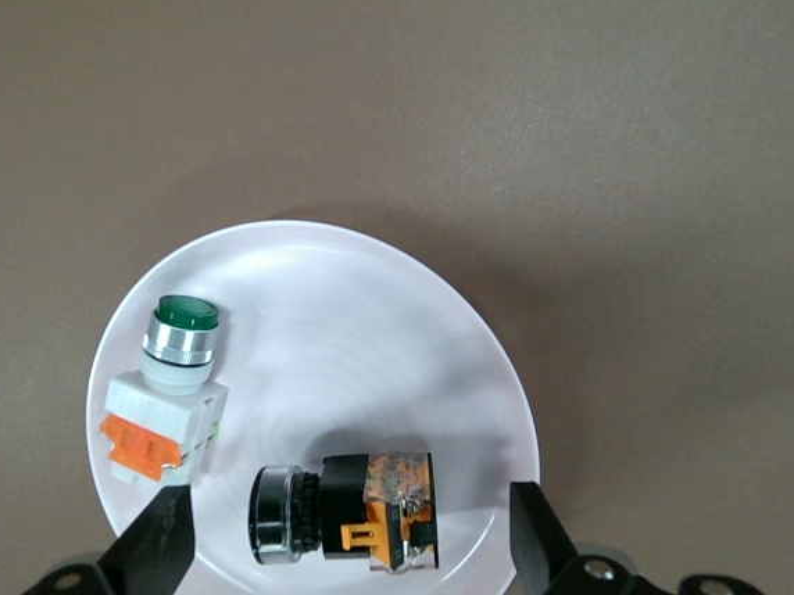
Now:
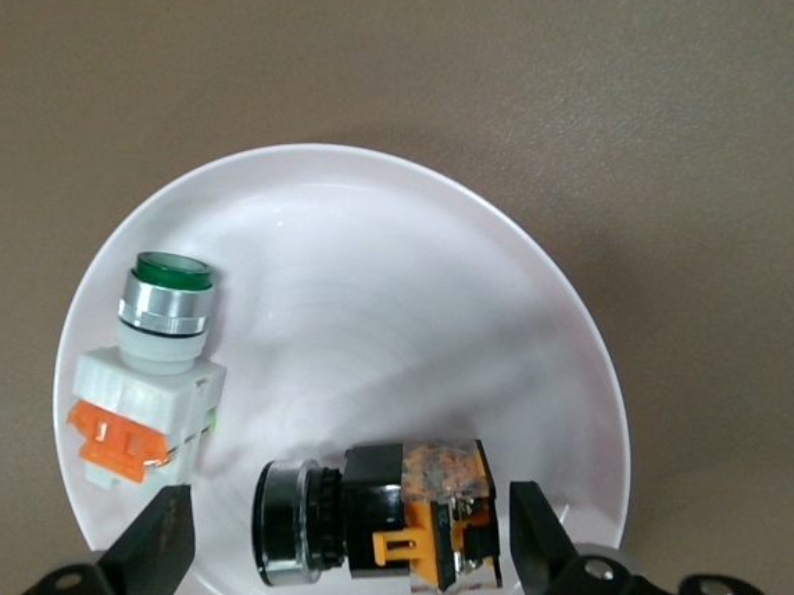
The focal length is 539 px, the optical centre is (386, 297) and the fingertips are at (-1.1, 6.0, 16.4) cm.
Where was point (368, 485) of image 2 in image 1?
[339, 488]
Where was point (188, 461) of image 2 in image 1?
[196, 463]
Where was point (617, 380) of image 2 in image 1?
[530, 412]
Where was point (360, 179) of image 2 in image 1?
[338, 246]
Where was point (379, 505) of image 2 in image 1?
[347, 504]
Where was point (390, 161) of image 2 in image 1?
[361, 237]
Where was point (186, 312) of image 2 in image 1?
[197, 347]
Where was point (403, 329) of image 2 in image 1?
[371, 363]
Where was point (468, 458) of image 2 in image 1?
[419, 468]
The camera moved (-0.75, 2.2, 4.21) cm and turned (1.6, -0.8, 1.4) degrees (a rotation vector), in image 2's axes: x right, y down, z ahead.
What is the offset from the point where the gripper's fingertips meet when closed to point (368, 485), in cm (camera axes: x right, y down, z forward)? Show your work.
In image 1: (339, 488)
Lens distortion: small
With the camera's turn undone = (339, 488) rotated by (-1.6, 0.8, -1.4) degrees = (351, 506)
Shift in y = 506 - 485 = 21 px
Pixels from centre = 506 - 297 = 209 px
Depth = (focal length · move down - pixels from centre · move ahead) / shift = (539 · 2.2 - 209 · 4.21) / 21 = (1185.8 - 879.89) / 21 = 305.91 / 21 = 14.6 cm
Right of the camera = (x - centre x) · depth / focal length = (368 - 386) · 14.6 / 539 = -0.5 cm
Down from the camera = (y - centre y) · depth / focal length = (485 - 297) · 14.6 / 539 = 5.1 cm
From the fingertips = (right, down, depth) - fingertips = (-0.5, 5.1, 14.6) - (-1.1, 6.0, 16.4) = (0.6, -0.9, -1.8) cm
Between the fingers? yes
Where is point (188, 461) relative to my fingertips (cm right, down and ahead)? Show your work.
In image 1: (196, 463)
Lens distortion: small
With the camera's turn undone = (196, 463) rotated by (-1.6, 0.8, -1.4) degrees = (207, 483)
Shift in y = 483 - 461 = 22 px
Pixels from centre = 483 - 297 = 186 px
Depth = (focal length · move down - pixels from centre · move ahead) / shift = (539 · 2.2 - 186 · 4.21) / 22 = (1185.8 - 783.06) / 22 = 402.74 / 22 = 18.3 cm
Right of the camera = (x - centre x) · depth / focal length = (188 - 386) · 18.3 / 539 = -6.7 cm
Down from the camera = (y - centre y) · depth / focal length = (461 - 297) · 18.3 / 539 = 5.6 cm
From the fingertips = (right, down, depth) - fingertips = (-6.7, 5.6, 18.3) - (-1.1, 6.0, 16.4) = (-5.6, -0.4, 1.9) cm
Between the fingers? no
